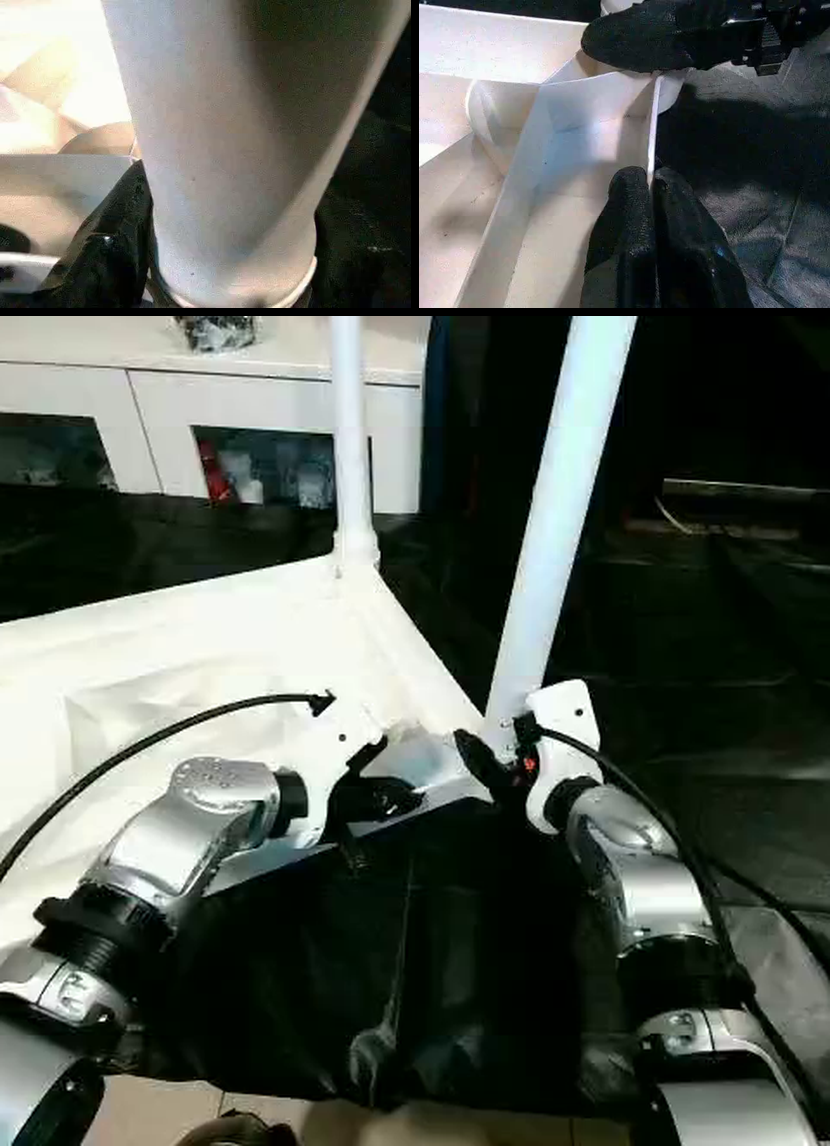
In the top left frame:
[request] Could you estimate how far pixel (260, 293) is from the camera?
[reply] 3.1 in
[request] Find the distance between pixel (239, 289) and the camera.
[reply] 3.1 in
[request] What's the 3D distance pixel (260, 293) to pixel (239, 289)?
[reply] 0.3 in
